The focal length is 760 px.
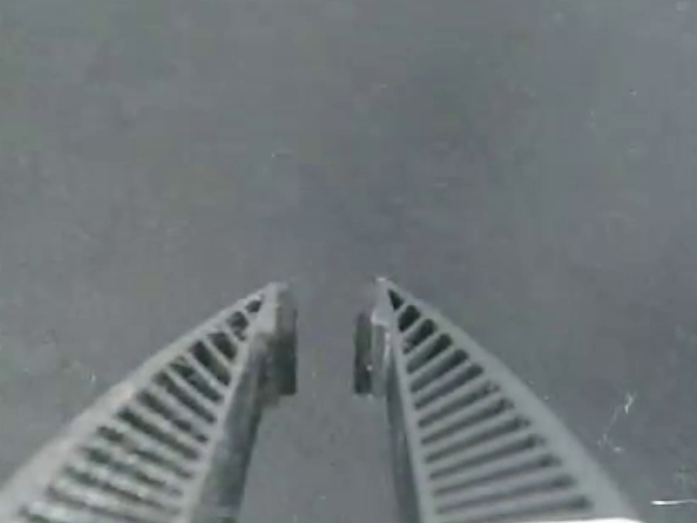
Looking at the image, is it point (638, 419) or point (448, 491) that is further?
point (638, 419)

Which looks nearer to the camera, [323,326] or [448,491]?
[448,491]

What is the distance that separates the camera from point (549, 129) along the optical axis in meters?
0.219

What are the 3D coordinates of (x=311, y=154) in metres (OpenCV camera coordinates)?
(-0.011, -0.032, 0.225)

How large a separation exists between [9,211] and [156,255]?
0.049 m

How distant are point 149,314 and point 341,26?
0.344 ft

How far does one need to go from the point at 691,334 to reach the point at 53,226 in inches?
7.10

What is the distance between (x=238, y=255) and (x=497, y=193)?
2.98 inches

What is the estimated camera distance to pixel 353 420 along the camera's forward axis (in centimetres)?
20.5

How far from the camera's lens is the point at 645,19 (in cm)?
22.4

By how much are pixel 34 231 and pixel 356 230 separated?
96 mm

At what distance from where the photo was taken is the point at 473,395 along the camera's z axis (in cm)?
10.8

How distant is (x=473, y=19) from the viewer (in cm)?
23.0

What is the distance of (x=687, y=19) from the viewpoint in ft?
0.731

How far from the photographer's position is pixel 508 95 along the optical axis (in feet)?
0.731

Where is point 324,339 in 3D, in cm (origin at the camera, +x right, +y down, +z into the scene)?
(-0.6, 2.1, 21.1)

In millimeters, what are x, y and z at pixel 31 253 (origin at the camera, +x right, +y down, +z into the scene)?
(-93, -2, 226)

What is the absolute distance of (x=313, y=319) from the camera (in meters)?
0.212

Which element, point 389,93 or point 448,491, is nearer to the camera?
point 448,491

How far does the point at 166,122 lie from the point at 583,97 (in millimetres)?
125

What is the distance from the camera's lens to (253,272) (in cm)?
21.8
